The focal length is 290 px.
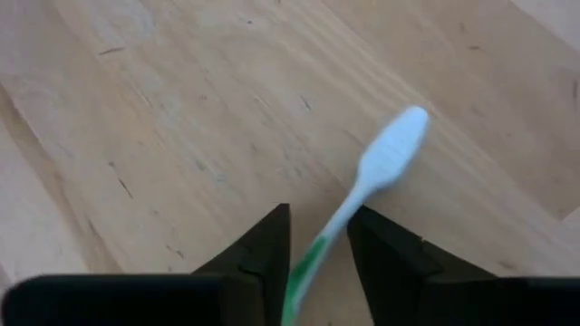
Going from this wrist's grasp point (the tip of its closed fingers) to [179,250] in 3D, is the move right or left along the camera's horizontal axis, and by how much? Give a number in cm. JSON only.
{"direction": "left", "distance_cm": 5.5}

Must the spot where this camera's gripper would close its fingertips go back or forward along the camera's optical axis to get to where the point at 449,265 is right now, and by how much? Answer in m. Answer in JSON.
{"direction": "back", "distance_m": 0.048}

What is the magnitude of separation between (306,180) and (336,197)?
0.013 m

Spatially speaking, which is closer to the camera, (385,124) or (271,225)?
(271,225)

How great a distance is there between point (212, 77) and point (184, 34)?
25mm

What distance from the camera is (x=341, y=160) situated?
10.8cm

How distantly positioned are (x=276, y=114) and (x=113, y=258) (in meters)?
0.089

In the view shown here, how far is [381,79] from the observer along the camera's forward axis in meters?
0.109

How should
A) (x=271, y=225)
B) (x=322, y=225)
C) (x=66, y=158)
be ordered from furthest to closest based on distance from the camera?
(x=66, y=158) → (x=322, y=225) → (x=271, y=225)

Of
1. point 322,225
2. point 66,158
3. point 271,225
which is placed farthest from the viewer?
point 66,158

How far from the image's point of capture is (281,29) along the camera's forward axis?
0.118 metres

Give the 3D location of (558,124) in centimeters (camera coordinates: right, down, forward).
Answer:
(9.0, -1.3, 9.7)

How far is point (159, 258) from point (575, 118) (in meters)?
0.158

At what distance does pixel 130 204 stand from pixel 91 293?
9.6 cm

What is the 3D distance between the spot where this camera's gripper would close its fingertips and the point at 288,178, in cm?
1.7

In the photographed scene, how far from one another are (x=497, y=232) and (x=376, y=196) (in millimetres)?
41

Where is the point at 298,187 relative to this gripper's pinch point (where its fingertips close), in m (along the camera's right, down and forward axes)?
(-0.008, -0.010, 0.000)

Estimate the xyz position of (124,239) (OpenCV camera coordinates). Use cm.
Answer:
(-6.9, 3.1, 11.9)

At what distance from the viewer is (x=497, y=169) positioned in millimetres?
99

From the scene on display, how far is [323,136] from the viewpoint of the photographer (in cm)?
11.0

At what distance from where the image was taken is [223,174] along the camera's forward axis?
0.378ft

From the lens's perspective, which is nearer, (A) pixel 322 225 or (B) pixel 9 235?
(A) pixel 322 225

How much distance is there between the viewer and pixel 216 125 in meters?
0.118

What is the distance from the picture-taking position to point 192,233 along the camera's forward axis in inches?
4.51

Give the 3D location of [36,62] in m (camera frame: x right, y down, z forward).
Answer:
(-0.122, -0.049, 0.137)

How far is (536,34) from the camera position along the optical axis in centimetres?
10.1

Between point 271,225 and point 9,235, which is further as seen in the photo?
point 9,235
